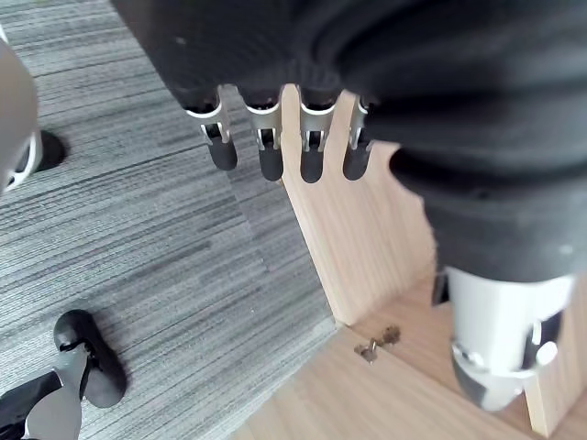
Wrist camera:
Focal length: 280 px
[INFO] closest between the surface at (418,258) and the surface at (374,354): the surface at (374,354)
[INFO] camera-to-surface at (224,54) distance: 0.058 metres
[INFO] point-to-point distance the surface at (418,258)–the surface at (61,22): 0.882 metres
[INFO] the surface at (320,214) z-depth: 0.618 metres
